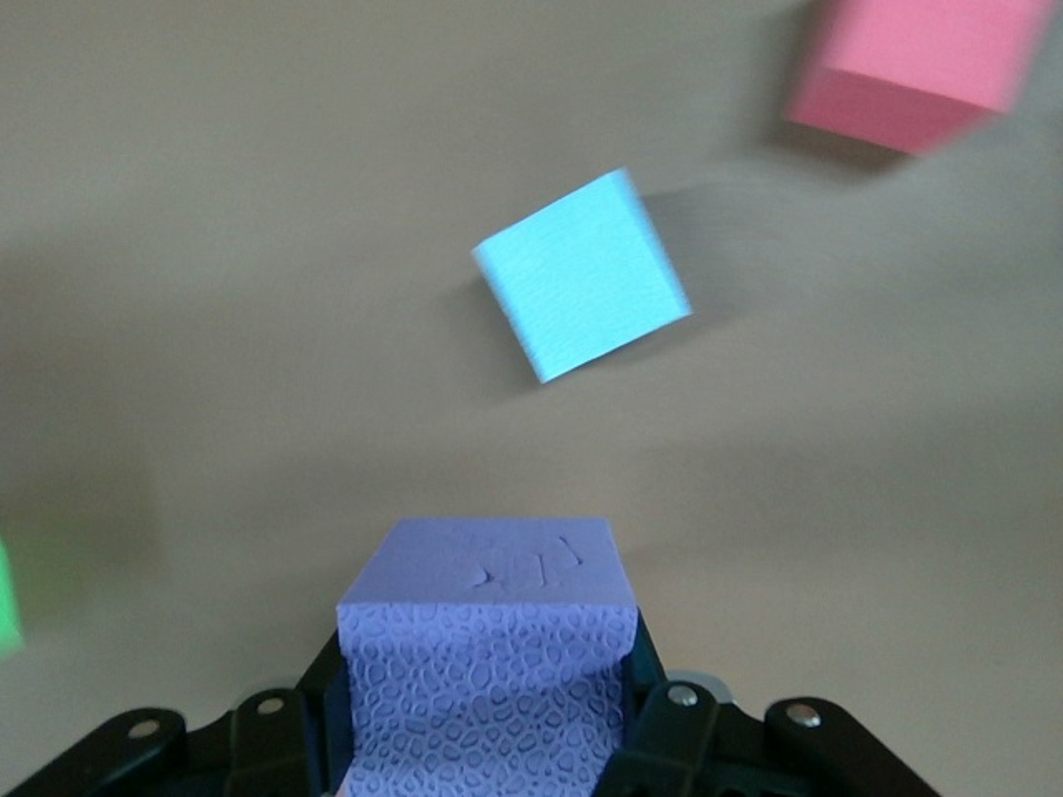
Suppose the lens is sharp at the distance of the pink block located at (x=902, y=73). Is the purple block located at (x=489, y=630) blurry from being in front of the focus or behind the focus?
In front of the focus
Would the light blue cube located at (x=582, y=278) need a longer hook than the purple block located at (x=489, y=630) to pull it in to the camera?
Yes
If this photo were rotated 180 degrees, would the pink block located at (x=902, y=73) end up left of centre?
Yes
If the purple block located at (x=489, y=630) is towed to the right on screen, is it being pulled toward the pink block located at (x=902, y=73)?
Yes
